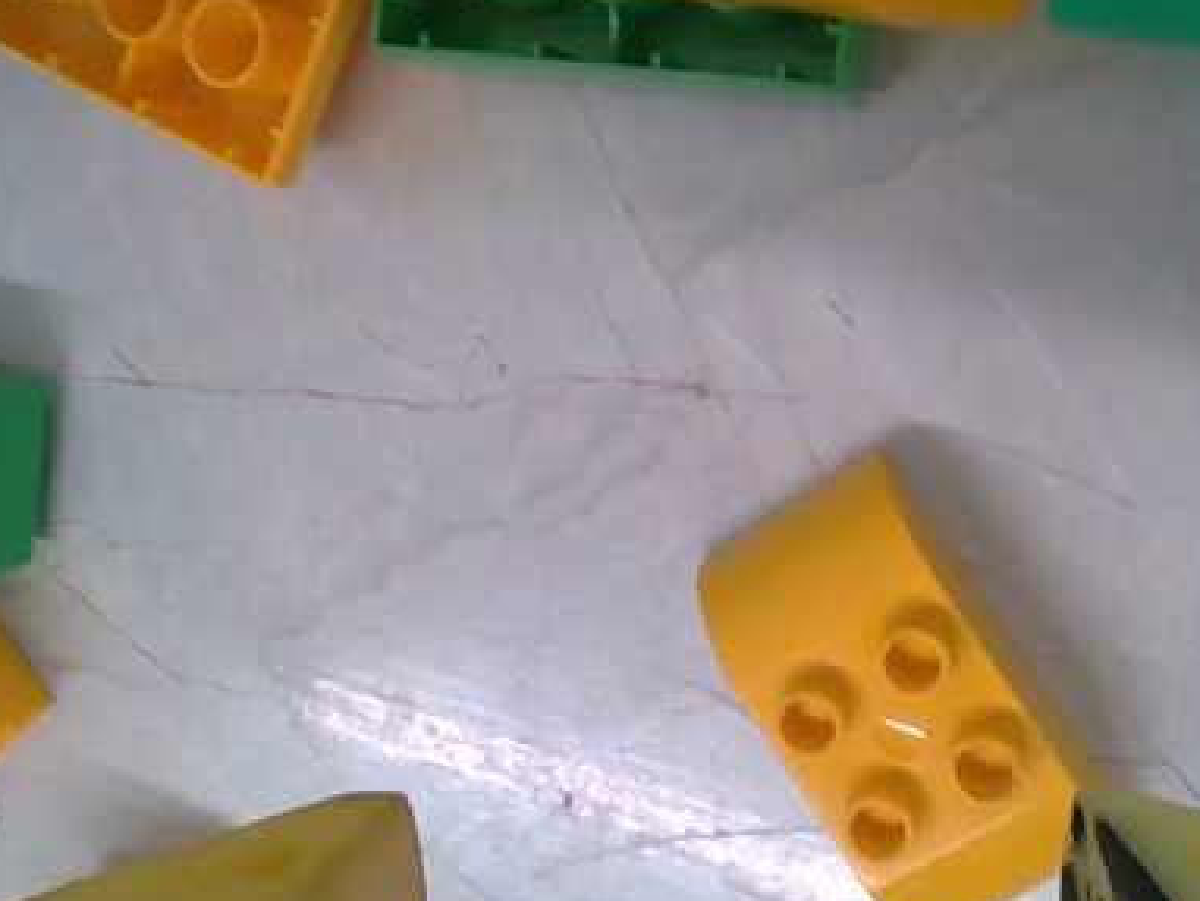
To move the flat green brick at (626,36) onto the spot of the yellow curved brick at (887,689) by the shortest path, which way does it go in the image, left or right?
right
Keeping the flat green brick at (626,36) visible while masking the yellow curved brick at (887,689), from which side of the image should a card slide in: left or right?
right
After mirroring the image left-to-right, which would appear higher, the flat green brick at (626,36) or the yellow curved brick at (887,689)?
the flat green brick
